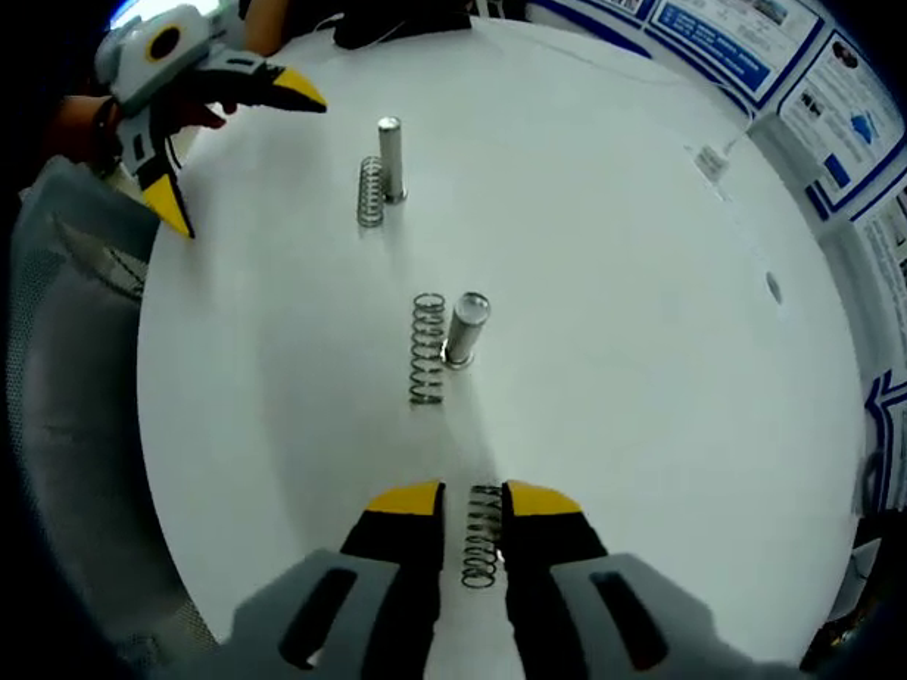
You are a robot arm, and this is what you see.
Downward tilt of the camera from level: 72°
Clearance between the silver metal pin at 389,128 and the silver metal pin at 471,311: 98 mm
